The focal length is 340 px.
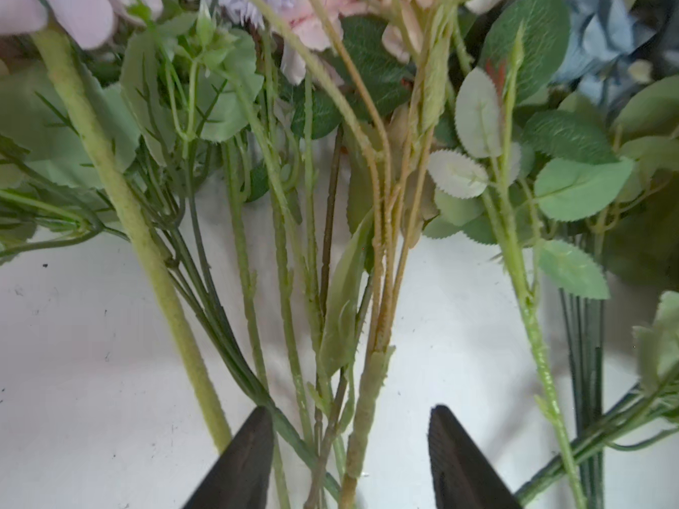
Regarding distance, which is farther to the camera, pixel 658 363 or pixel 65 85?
pixel 658 363

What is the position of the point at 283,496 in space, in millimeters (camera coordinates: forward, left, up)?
(171, 27, -108)

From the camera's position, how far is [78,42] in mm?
114

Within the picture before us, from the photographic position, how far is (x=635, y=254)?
0.183 meters

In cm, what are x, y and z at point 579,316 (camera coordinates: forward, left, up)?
(18.1, -13.0, -3.1)

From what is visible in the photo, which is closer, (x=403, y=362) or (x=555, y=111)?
(x=555, y=111)

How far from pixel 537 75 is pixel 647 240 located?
10.9 cm

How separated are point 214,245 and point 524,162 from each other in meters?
0.169

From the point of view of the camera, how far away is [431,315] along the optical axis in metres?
0.199

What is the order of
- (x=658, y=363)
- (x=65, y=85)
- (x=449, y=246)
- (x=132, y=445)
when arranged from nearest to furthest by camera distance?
(x=65, y=85) < (x=658, y=363) < (x=132, y=445) < (x=449, y=246)

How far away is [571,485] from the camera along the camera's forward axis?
0.157 metres

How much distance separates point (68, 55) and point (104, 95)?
15 mm

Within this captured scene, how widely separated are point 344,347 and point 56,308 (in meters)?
0.157

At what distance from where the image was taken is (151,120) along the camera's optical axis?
0.449 feet

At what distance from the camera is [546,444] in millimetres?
187

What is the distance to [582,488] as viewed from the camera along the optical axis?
6.62 inches

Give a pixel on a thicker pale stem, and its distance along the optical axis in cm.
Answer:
(135, 230), 11.9 cm

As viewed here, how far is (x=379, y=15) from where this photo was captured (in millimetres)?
171
